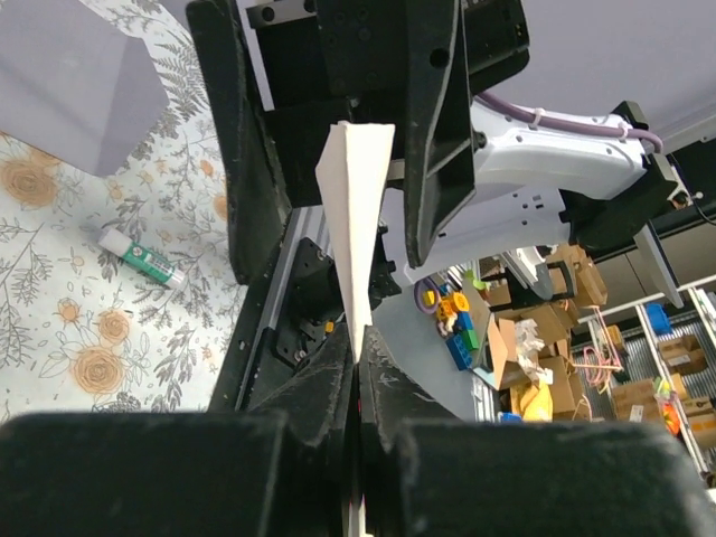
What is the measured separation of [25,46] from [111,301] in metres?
0.26

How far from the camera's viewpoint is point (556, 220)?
1.591 ft

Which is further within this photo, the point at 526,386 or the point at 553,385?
the point at 553,385

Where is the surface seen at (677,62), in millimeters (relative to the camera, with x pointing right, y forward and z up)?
(448, 665, 289)

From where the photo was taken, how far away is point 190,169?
0.57 m

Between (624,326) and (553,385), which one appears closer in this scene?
(553,385)

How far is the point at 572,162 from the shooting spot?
0.40 metres

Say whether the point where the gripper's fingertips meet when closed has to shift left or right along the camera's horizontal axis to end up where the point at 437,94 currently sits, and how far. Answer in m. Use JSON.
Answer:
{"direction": "right", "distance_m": 0.030}

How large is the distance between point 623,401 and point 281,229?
4.06 m

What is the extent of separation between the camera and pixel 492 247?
20.29 inches

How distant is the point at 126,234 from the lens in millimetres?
470

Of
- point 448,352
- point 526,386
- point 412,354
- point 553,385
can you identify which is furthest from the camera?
point 553,385

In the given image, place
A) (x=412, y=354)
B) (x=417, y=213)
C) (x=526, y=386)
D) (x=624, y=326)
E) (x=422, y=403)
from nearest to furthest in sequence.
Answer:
(x=422, y=403), (x=417, y=213), (x=412, y=354), (x=526, y=386), (x=624, y=326)

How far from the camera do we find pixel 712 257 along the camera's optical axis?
397.0cm

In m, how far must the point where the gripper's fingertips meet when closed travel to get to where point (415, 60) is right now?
0.11

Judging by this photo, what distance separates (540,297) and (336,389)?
1.84 m

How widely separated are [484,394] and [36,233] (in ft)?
2.77

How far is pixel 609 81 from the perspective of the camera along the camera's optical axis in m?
0.70

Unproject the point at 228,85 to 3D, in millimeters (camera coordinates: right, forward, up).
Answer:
(-52, 196, 74)

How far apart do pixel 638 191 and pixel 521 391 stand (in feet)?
9.74

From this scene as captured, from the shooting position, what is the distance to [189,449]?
0.106ft

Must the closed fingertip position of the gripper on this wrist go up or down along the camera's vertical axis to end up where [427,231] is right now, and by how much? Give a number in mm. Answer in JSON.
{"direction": "up", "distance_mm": 34}

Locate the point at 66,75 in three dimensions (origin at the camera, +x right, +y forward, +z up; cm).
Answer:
(-29.4, 48.6, 19.5)

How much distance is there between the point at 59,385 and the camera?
1.213 ft

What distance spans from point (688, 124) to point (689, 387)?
3.67m

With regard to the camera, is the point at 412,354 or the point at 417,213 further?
the point at 412,354

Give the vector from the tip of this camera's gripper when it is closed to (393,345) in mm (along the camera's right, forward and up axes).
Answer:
(58, 630, -104)
